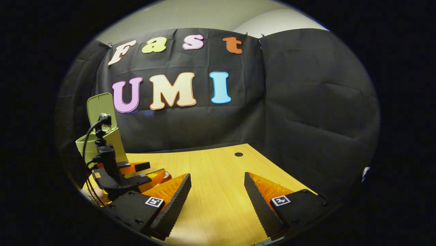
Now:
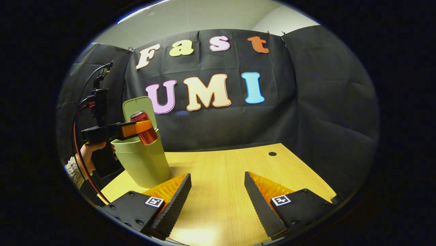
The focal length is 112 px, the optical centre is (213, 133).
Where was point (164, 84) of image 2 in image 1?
[130, 81]
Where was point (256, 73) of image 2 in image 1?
[225, 73]
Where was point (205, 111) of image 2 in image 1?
[169, 110]
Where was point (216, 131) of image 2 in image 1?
[180, 132]
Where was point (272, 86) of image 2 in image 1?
[240, 86]
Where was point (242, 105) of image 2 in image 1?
[207, 105]
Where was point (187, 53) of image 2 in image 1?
[159, 50]
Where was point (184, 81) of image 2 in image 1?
[150, 78]
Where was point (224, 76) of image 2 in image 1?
[192, 74]
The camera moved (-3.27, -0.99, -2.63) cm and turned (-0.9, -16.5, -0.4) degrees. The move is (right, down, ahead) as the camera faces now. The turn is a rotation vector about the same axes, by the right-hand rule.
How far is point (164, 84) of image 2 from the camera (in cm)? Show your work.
Match in image 1: (130, 81)
Lens distortion: too large to triangulate
Estimated depth ≈ 78.5 cm
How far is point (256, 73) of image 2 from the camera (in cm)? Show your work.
Match in image 1: (225, 73)
Lens distortion: too large to triangulate
Estimated depth ≈ 74.2 cm
